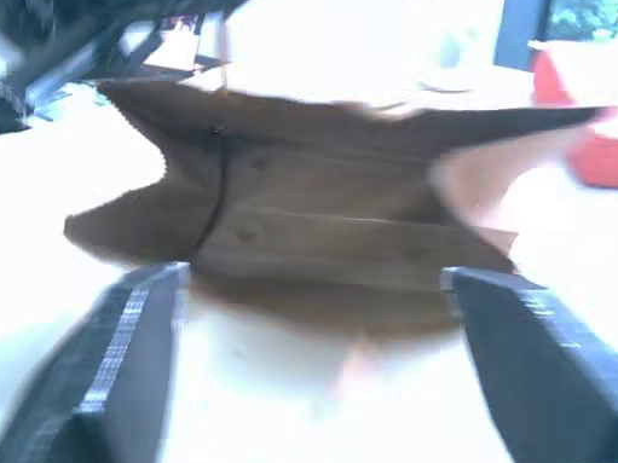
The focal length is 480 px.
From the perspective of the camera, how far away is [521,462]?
0.078 meters

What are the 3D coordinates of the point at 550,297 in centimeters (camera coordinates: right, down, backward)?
(3.9, 1.1, -7.9)

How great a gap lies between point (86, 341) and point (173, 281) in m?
0.024

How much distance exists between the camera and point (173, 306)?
8.5 cm

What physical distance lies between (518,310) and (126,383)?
0.203 ft

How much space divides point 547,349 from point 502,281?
1.9cm

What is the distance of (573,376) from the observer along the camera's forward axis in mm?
68

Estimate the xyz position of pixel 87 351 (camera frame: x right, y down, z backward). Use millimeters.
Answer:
(-30, 16, -64)

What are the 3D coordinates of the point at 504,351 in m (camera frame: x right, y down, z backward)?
(0.034, 0.021, -0.085)

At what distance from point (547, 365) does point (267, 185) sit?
18.5 centimetres

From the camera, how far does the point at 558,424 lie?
7.1cm

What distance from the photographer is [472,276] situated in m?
0.100

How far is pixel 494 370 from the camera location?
8.8 centimetres

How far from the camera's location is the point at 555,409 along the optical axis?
7.2cm

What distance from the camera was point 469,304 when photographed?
98 mm

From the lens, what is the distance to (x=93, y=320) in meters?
0.069
